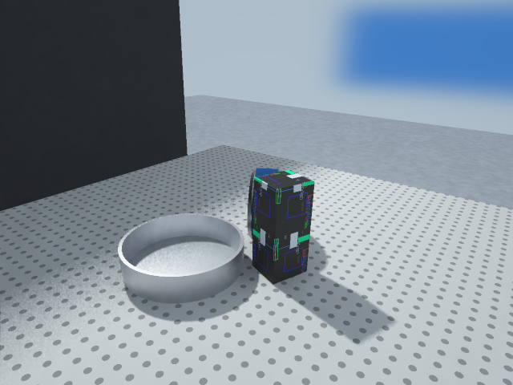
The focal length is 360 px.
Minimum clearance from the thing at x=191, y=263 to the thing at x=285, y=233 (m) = 0.009 m
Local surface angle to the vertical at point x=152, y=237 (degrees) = 4°
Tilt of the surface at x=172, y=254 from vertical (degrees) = 90°
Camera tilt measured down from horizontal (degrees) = 22°
